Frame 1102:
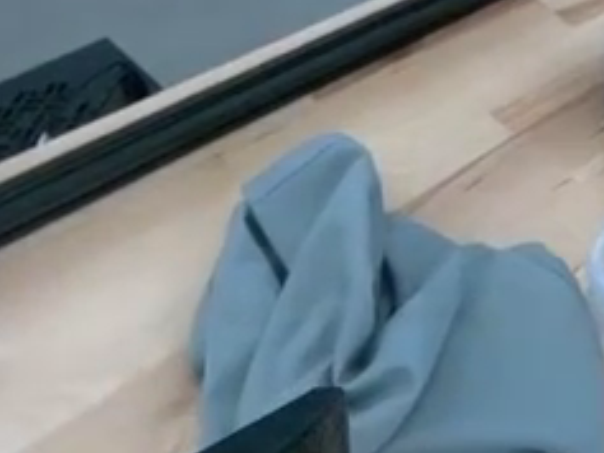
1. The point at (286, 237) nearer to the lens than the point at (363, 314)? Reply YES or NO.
NO
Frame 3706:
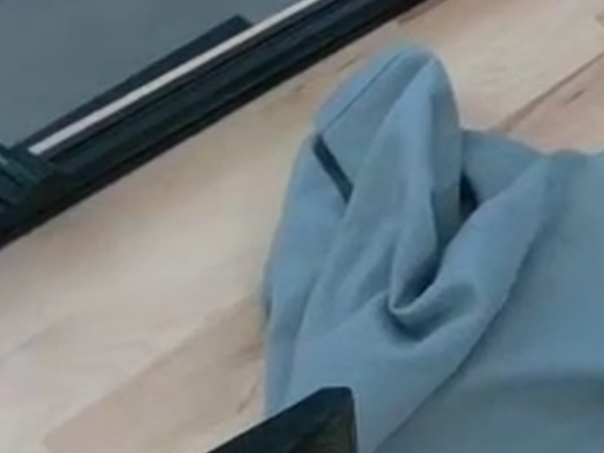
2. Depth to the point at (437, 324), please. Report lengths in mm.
Around 281 mm
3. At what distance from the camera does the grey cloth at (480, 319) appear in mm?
Around 276 mm
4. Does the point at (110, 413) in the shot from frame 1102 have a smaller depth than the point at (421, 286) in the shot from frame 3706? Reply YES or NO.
NO
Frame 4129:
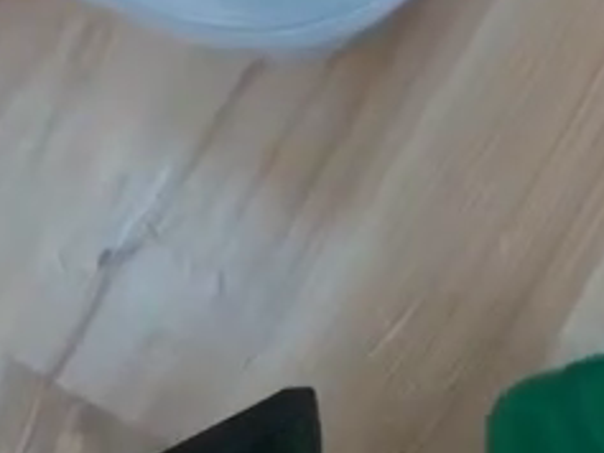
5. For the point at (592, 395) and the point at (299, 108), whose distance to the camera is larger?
The point at (299, 108)
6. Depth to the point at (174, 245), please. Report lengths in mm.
Around 164 mm
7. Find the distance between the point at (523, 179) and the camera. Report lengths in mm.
Around 159 mm
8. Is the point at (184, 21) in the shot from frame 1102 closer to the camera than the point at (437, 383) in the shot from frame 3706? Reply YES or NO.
NO
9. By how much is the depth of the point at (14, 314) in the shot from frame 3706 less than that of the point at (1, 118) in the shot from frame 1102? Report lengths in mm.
440 mm
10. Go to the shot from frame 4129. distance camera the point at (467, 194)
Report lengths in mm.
Around 159 mm
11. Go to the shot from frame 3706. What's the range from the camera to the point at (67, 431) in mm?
Around 356 mm
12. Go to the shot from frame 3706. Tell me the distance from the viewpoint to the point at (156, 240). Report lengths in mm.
Around 402 mm
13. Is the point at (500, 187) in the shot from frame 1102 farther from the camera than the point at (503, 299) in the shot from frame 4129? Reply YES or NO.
YES
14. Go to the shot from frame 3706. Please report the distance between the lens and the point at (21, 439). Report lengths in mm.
Around 358 mm
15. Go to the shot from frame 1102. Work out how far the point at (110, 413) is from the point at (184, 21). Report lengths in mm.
Around 1490 mm
